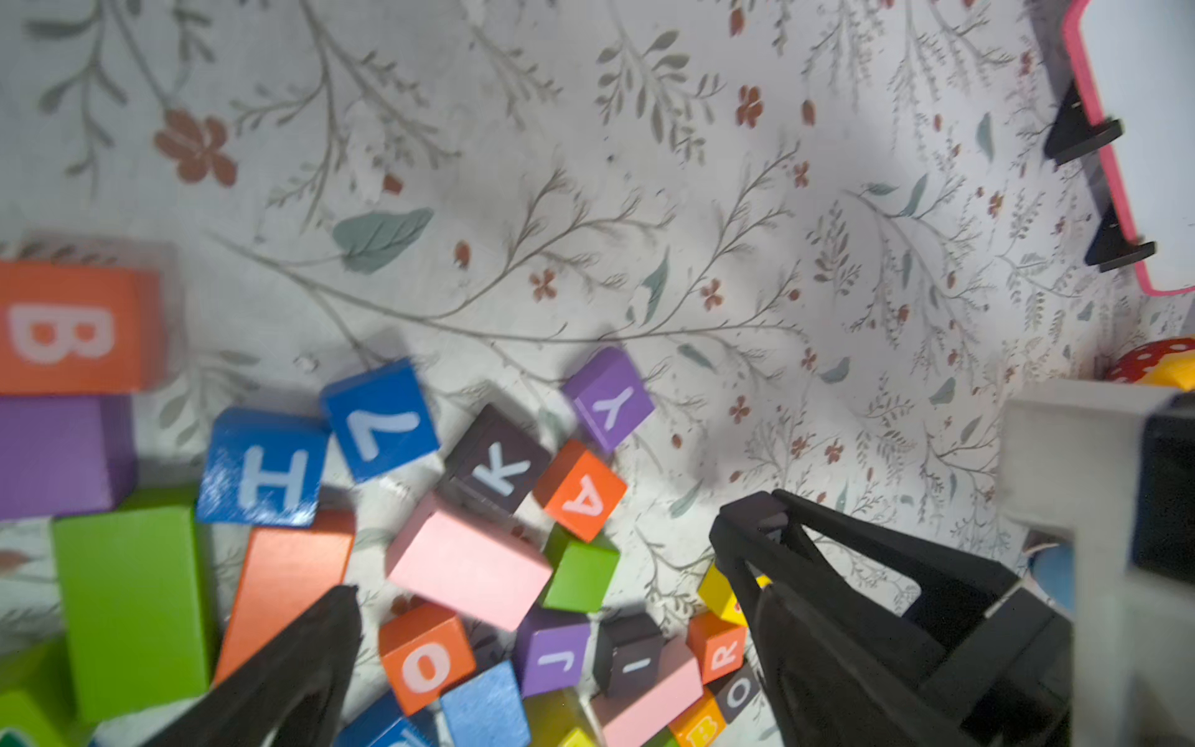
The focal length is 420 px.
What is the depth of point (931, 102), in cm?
23.9
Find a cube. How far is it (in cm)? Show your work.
Pixel: (375, 408)
Endpoints: (362, 373), (397, 467)
Apparent span = √((397 − 362)² + (467 − 373)²) = 100 px
Real span ≈ 3.1 cm
Depth = focal length × real span / apparent span = 420 × 3.1 / 100 = 13.0 cm
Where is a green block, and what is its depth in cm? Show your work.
Pixel: (131, 569)
Endpoints: (123, 503), (152, 706)
Apparent span = √((152 − 123)² + (706 − 503)²) = 205 px
Real span ≈ 6.1 cm
Depth = focal length × real span / apparent span = 420 × 6.1 / 205 = 12.5 cm
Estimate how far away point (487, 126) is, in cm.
14.6
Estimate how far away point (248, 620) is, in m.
0.13
